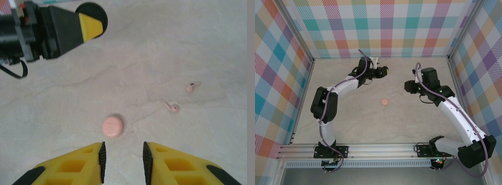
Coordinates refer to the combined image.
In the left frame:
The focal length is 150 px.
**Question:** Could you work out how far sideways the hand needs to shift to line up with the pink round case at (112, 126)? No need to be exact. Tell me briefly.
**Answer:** Should be 2 centimeters to the left.

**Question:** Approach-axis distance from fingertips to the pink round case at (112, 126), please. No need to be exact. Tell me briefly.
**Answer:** It's 20 centimeters.

